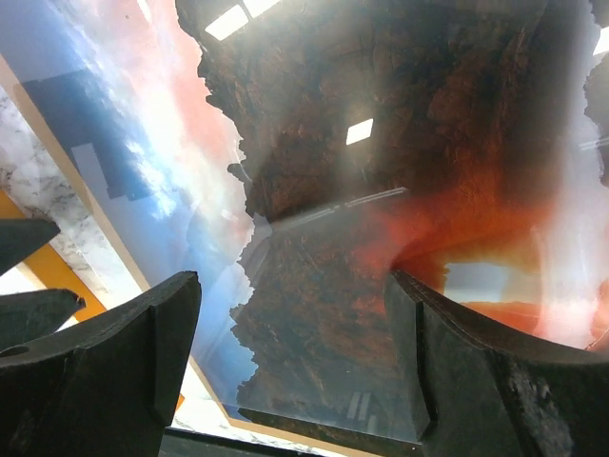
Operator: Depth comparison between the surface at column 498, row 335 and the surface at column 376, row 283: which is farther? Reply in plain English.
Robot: Given the surface at column 498, row 335 and the surface at column 376, row 283, the farther one from the lens is the surface at column 376, row 283.
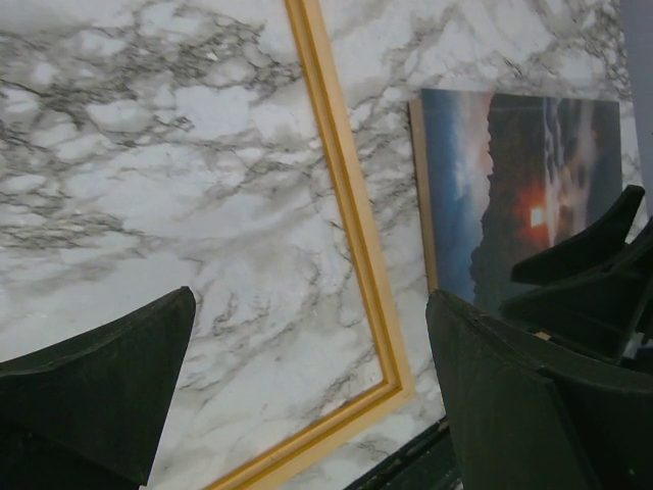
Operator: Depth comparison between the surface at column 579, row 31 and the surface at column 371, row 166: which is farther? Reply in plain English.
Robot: Given the surface at column 579, row 31 and the surface at column 371, row 166, the farther one from the lens is the surface at column 579, row 31.
